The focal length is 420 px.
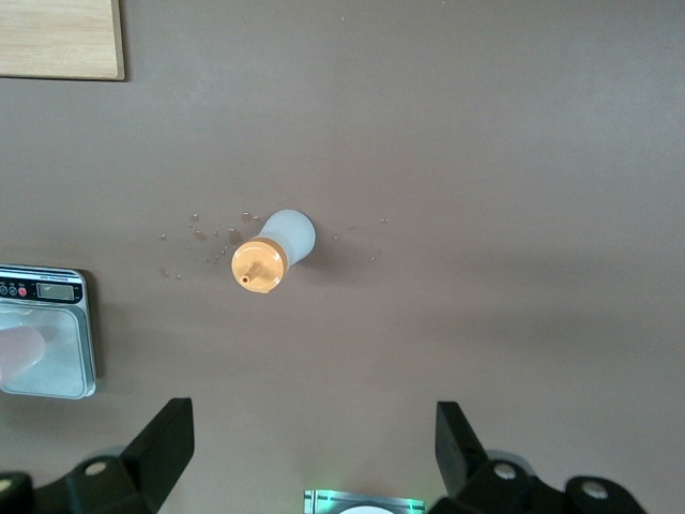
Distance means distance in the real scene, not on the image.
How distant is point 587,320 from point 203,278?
1.777 feet

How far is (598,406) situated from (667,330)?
143mm

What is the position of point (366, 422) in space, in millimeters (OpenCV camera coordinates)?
(33, 251, 635)

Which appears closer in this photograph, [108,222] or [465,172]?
[465,172]

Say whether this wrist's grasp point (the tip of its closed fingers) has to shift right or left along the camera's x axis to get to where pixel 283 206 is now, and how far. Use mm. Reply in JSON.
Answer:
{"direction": "left", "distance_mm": 73}

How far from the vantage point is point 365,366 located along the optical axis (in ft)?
2.005

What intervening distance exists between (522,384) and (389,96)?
44.5 cm

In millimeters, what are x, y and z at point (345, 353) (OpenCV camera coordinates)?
(0, 139, 608)

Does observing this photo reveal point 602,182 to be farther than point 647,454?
No

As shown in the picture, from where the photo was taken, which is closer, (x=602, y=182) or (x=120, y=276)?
(x=602, y=182)

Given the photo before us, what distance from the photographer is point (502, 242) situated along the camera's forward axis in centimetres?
55.1

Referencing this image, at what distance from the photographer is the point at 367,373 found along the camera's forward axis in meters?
0.614

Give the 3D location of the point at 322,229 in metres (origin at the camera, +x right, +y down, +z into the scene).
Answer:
(-0.031, -0.040, 0.564)

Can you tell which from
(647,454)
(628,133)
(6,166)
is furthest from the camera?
(647,454)

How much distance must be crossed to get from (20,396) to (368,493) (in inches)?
23.11

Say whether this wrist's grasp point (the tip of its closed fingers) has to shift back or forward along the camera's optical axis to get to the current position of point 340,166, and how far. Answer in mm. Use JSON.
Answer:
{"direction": "forward", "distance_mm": 376}

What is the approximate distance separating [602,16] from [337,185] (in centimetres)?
36.6

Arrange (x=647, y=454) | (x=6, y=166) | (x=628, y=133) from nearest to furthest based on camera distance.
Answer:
(x=628, y=133), (x=6, y=166), (x=647, y=454)

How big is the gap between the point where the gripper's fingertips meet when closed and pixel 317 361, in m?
0.461

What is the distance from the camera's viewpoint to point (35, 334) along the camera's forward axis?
573mm

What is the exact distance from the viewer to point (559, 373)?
592mm

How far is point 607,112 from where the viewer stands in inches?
19.75

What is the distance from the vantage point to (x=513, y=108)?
50.8 cm

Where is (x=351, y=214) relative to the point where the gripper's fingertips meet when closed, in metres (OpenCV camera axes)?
(0.019, -0.119, 0.392)

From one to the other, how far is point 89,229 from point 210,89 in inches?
10.52

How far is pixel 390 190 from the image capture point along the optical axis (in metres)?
0.544

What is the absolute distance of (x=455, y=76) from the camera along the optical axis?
0.503 metres
